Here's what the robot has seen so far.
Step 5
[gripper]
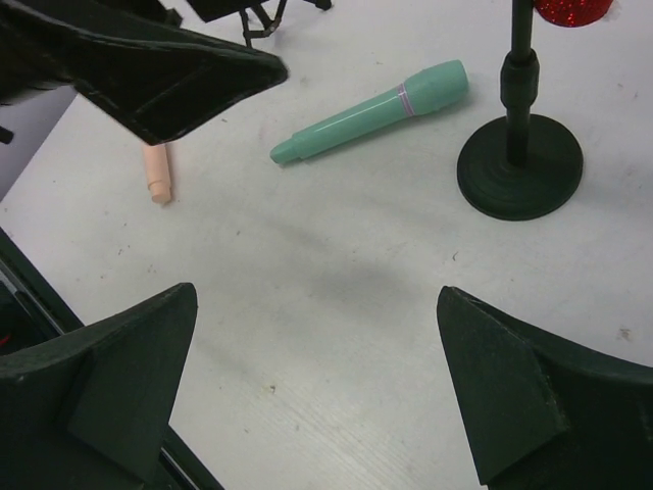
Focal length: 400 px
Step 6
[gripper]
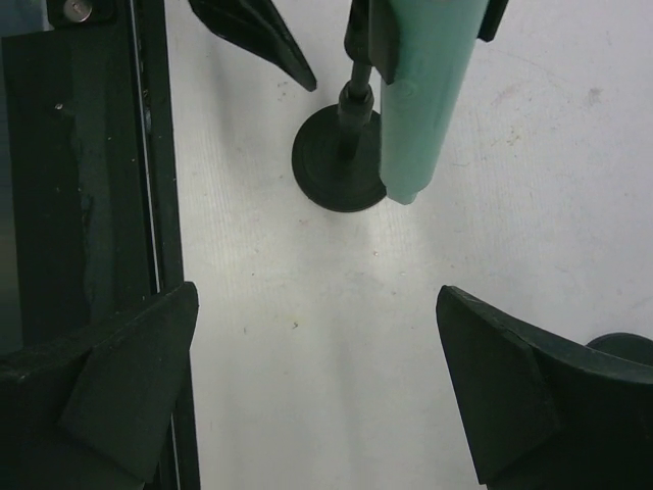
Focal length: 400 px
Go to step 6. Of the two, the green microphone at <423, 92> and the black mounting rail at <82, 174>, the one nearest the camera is the green microphone.
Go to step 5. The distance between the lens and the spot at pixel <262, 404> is 40.9 centimeters.
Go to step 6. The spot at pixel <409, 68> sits 14.8 centimeters from the camera.
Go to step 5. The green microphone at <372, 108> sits 43.8 centimeters from the camera.
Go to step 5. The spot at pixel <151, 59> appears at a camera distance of 18.2 centimeters.
